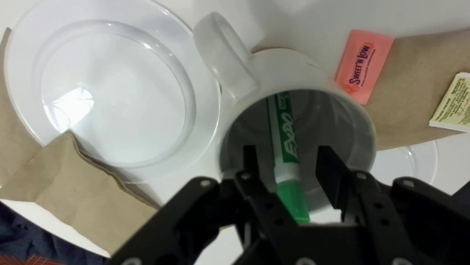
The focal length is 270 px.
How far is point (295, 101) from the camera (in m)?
0.24
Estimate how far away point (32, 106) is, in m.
0.24
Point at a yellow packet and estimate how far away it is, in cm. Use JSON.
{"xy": [453, 103], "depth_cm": 25.6}
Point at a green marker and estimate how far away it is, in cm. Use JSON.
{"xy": [287, 147], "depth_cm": 18.0}
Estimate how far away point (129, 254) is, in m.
0.08
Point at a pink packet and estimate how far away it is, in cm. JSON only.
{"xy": [363, 66], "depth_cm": 23.7}
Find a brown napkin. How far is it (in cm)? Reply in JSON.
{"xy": [411, 110], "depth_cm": 26.0}
